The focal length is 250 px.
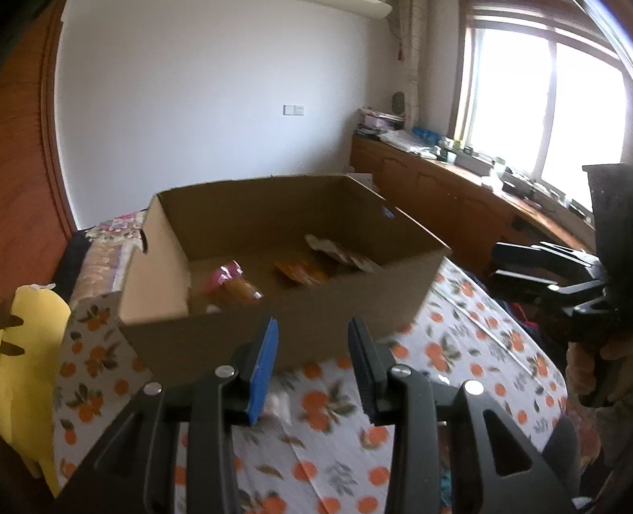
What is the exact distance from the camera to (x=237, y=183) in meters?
0.332

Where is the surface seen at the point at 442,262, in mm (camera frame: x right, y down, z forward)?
(136, 6, 241)

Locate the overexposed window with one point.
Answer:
[549,103]

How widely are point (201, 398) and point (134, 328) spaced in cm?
10.4

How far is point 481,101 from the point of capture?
1.334 meters

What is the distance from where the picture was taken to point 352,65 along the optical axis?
1656 millimetres

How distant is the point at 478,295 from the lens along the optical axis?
366mm

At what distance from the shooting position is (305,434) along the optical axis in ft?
0.607

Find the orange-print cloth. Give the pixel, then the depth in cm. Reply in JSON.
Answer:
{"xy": [456, 356], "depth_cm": 26.5}

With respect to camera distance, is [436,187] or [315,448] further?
[436,187]

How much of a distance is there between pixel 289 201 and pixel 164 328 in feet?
0.942

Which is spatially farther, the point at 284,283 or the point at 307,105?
the point at 307,105

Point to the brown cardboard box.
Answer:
(283, 336)

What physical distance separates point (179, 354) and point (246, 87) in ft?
6.312

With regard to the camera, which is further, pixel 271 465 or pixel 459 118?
pixel 459 118

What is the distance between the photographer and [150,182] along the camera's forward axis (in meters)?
1.540

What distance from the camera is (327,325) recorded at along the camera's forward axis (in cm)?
20.9

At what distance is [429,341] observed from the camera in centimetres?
28.6

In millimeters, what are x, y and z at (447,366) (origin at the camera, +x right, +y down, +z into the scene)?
(163, 134, 254)

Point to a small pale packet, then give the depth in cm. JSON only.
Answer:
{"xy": [277, 403], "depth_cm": 19.9}

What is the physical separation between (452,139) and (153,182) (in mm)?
2351
